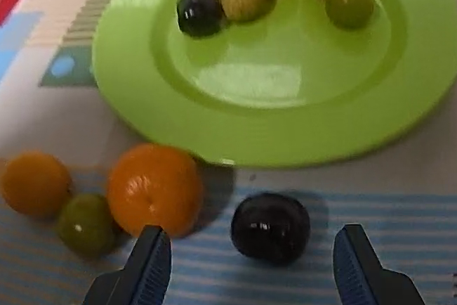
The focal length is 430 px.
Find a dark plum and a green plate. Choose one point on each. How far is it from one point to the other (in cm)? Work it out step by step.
Dark plum: at (270, 225), depth ≈ 16.0 cm
Green plate: at (427, 86), depth ≈ 20.1 cm
Offset across the image ≈ 9.8 cm
Depth offset = 20.1 - 16.0 = 4.1 cm
Straight-line distance = √(offset across the image² + depth offset²) = √(9.8² + 4.1²) = 10.6 cm
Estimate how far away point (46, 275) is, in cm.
17.7
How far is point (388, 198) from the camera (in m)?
0.19
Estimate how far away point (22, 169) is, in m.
0.18
